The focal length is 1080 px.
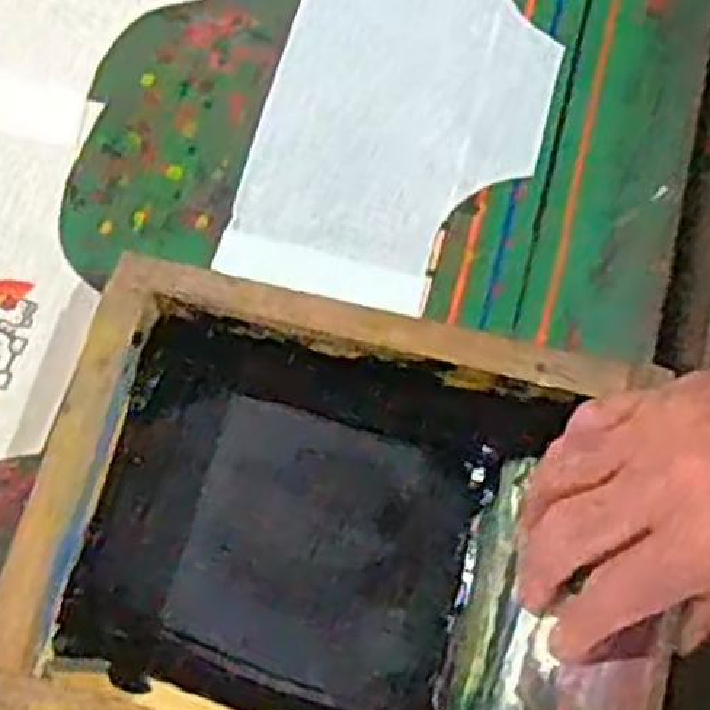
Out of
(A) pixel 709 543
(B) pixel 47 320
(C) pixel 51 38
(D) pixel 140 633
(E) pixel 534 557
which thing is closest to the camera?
(A) pixel 709 543

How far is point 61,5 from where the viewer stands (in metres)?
0.632

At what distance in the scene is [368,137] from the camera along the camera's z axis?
58.5cm

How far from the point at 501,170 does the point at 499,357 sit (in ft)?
0.409

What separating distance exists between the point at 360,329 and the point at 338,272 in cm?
6.2

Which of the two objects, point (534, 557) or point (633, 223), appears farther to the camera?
point (633, 223)

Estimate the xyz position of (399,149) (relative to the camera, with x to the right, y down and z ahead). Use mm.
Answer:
(24, -110, 584)

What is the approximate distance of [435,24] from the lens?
619mm

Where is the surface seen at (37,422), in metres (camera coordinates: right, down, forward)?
(-0.159, 0.034, 0.535)

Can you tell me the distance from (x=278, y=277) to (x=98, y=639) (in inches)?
8.00

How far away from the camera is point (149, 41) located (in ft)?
2.034

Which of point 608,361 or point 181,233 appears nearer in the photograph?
point 608,361

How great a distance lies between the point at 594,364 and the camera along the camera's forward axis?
509 mm

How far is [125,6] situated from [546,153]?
0.254m

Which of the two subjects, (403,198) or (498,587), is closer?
(498,587)

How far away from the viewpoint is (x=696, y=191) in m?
0.601

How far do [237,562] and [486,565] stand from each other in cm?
12.0

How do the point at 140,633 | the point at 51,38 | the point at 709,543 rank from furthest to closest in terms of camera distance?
the point at 51,38 → the point at 140,633 → the point at 709,543

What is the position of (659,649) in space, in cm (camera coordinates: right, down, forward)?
(12.0, 11.6, 42.0)

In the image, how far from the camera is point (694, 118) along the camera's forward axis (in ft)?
2.007

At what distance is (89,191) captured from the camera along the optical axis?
0.584 metres

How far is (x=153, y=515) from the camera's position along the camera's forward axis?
52.1 centimetres

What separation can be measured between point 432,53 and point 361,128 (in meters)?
0.064
